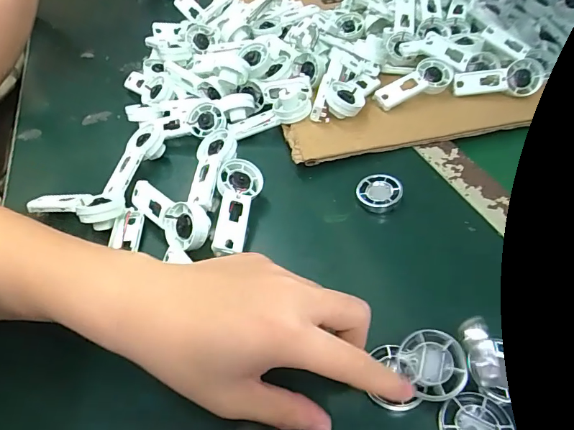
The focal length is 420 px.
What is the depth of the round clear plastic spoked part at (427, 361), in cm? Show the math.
Edge pixels: (432, 329), (432, 401)
Real size ≈ 4.2 cm
Size in the image = 401 - 329 = 72 px
Distance from the camera = focal length * real size / size in the image = 420 * 4.2 / 72 = 24.5 cm
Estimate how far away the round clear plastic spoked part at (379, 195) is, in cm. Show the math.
Edge pixels: (355, 192), (403, 192)
Real size ≈ 4.3 cm
Size in the image = 403 - 355 = 48 px
Distance from the camera = focal length * real size / size in the image = 420 * 4.3 / 48 = 37.6 cm
